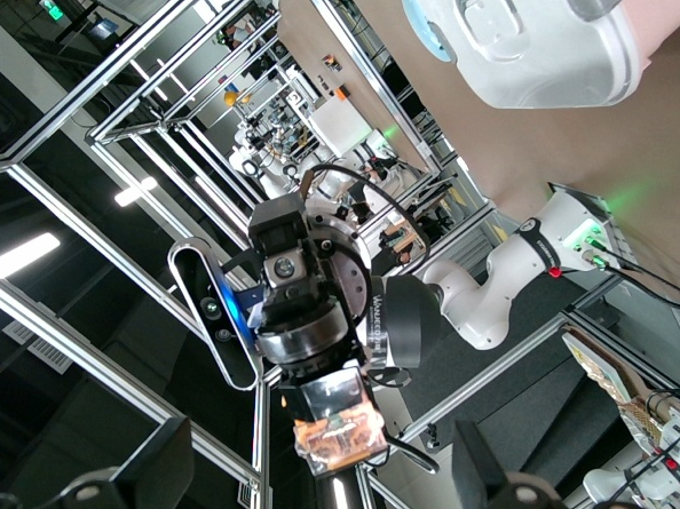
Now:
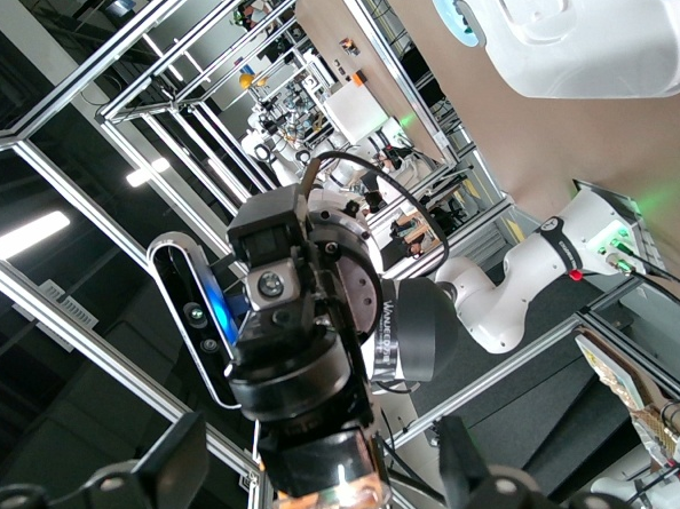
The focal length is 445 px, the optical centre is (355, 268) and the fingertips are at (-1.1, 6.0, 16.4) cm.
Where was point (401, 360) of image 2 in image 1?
[391, 349]
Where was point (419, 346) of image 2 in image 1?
[407, 334]
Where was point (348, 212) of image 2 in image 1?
[339, 216]
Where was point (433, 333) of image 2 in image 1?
[418, 322]
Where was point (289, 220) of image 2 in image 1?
[295, 218]
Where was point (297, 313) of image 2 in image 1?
[305, 287]
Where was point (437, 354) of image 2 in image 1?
[423, 342]
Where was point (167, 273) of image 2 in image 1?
[186, 273]
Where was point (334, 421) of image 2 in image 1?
[338, 363]
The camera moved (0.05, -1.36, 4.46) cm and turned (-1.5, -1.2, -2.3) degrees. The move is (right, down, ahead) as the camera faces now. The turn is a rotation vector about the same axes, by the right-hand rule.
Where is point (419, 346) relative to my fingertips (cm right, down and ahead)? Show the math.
Same point in image 1: (407, 334)
Lens distortion: small
Without the rotation = (407, 334) rotated by (1.5, 1.2, 2.3) degrees = (414, 325)
Parallax in y = 325 − 346 = -21 px
Pixels from centre = 325 − 268 = 57 px
Depth = (focal length × move down − pixels from centre × move ahead) / parallax = (445 × (-1.36) − 57 × 4.46) / (-21) = (-605.2 − 254.22) / (-21) = -859.42 / (-21) = 40.9 cm
Right of the camera = (x − centre x) × depth / focal length = (419 − 355) × 40.9 / 445 = 5.9 cm
Down from the camera = (y − centre y) × depth / focal length = (346 − 268) × 40.9 / 445 = 7.2 cm
From the fingertips = (right, down, depth) − fingertips = (5.9, 7.2, 40.9) − (-1.1, 6.0, 16.4) = (7.0, 1.2, 24.5) cm
Between the fingers? no
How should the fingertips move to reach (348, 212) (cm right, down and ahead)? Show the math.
Same point in image 1: (339, 216)
Lens distortion: small
Without the rotation = (339, 216) rotated by (1.5, 1.2, 2.3) degrees = (351, 204)
Parallax in y = 204 − 212 = -8 px, too small to triangulate
Depth ≈ 38.3 cm
Right of the camera = (x − centre x) × depth / focal length = (348 − 355) × 38.3 / 445 = -0.6 cm
Down from the camera = (y − centre y) × depth / focal length = (212 − 268) × 38.3 / 445 = -4.8 cm
From the fingertips = (right, down, depth) − fingertips = (-0.6, -4.8, 38.3) − (-1.1, 6.0, 16.4) = (0.5, -10.8, 21.9) cm
Between the fingers? no
